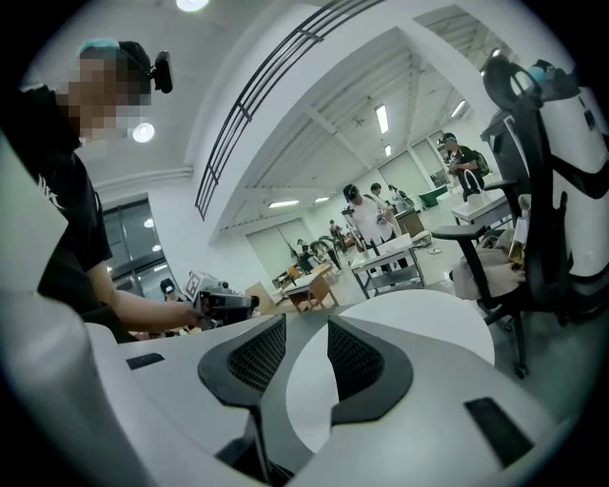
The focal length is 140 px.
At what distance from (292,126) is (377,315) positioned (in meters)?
2.509

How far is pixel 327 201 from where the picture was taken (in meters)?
5.757

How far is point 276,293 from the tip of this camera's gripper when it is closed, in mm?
4508

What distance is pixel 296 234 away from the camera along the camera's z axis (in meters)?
6.062

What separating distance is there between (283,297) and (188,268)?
9.613 feet

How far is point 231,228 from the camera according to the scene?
4276 millimetres

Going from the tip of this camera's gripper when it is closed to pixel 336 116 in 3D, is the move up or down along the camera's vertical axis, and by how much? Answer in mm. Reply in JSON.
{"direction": "up", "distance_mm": 2263}

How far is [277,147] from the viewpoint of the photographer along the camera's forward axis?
6.998ft

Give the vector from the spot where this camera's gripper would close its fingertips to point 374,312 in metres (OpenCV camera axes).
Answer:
(0.239, 0.172, 0.328)

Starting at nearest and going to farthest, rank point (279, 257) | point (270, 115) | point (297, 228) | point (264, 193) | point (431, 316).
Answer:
point (431, 316) < point (270, 115) < point (264, 193) < point (279, 257) < point (297, 228)

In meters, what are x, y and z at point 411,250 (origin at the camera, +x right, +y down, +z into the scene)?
(0.995, 0.046, 1.179)

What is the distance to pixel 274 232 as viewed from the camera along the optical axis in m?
5.536

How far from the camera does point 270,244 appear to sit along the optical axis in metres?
5.206

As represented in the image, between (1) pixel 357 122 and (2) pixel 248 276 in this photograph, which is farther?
(2) pixel 248 276

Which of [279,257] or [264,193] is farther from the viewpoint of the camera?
[279,257]

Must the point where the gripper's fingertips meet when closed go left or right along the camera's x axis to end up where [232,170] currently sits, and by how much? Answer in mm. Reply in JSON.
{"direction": "left", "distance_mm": 1192}

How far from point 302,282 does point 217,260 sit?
279.2 cm

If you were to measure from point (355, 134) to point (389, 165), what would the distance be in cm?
331.5

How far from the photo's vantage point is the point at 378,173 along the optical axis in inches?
205.98

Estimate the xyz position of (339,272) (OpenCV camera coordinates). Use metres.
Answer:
(0.981, 0.787, 4.125)

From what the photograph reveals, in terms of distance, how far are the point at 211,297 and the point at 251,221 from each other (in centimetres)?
486.6

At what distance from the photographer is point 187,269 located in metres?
3.036

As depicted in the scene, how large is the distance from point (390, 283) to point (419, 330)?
52.83 inches

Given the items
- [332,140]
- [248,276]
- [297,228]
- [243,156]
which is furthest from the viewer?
[297,228]

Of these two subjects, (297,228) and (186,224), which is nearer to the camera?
(186,224)

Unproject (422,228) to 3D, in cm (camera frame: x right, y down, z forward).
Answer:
(266.7, -39.2, 277.3)

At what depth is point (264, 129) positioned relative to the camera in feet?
4.937
